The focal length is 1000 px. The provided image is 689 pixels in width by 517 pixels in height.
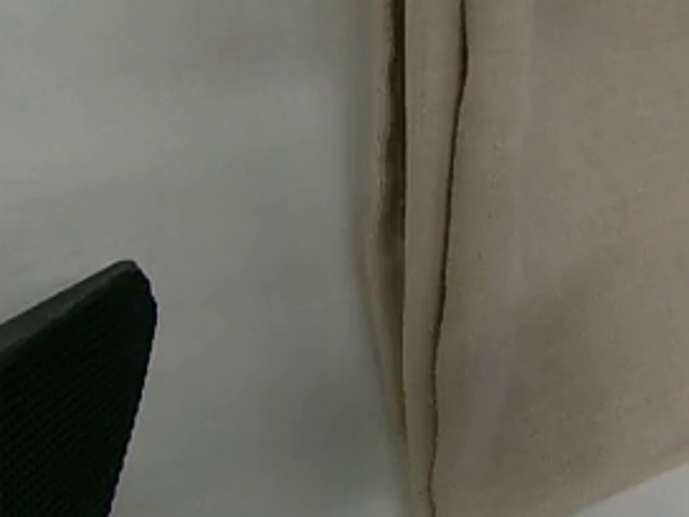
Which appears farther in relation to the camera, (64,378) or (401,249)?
(401,249)

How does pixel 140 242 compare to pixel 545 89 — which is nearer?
pixel 140 242

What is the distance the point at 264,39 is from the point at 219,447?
3.17 inches

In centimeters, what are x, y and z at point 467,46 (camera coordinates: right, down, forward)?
(2.8, -4.7, 21.8)

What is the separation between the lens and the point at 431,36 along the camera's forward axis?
21.5 cm

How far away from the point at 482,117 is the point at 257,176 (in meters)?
0.054

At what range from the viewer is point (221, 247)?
196mm

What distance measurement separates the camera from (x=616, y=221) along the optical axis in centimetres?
23.0

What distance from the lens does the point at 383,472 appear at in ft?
0.672

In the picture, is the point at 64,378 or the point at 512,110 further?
the point at 512,110

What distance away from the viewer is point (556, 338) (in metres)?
0.221

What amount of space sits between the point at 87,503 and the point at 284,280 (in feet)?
0.246

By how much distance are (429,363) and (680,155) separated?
86 millimetres

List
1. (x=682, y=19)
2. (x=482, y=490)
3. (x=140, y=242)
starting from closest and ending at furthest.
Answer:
1. (x=140, y=242)
2. (x=482, y=490)
3. (x=682, y=19)

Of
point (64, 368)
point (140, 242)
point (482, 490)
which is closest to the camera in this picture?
point (64, 368)

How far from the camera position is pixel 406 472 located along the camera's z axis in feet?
0.678

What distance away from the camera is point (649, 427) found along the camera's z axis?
23.0 cm

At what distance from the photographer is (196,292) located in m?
0.193

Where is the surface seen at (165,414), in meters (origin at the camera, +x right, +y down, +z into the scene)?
(-0.032, 0.028, 0.190)

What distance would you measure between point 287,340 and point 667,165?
106 mm

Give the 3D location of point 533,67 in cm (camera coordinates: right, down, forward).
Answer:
(4.4, -4.4, 22.5)

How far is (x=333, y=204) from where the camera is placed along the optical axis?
205 mm

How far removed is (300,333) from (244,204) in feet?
0.091
